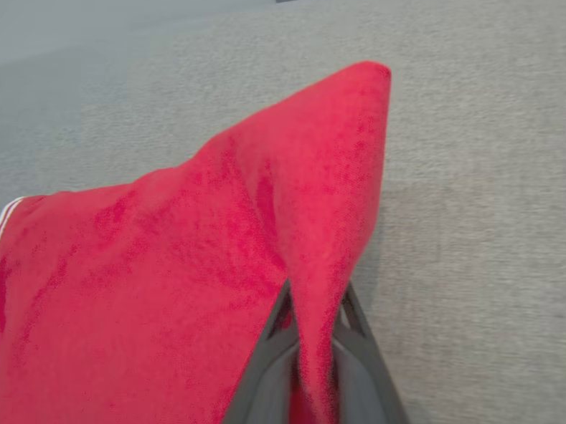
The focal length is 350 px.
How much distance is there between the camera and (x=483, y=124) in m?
0.178

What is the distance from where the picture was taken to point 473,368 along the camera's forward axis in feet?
0.398

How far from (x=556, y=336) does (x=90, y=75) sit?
387mm

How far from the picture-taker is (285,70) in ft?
0.821

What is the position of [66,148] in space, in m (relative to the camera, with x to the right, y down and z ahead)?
(-0.160, -0.046, 0.279)

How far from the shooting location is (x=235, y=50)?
28.6cm

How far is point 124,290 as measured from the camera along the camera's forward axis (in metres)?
0.156

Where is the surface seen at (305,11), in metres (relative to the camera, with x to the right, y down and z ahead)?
(0.019, -0.159, 0.297)

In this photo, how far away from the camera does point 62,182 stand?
0.258 metres

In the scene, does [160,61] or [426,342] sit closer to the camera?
[426,342]

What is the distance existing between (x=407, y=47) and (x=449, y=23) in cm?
3.5

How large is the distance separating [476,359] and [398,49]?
0.190 meters

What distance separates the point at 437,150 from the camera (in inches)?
6.97

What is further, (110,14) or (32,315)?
(110,14)

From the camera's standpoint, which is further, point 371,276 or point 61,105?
point 61,105

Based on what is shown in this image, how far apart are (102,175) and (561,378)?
26.9 centimetres

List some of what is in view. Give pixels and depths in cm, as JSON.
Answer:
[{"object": "table", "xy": [534, 253], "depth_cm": 13.6}, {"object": "garment", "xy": [138, 288], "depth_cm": 15.4}]

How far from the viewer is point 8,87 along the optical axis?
387 mm
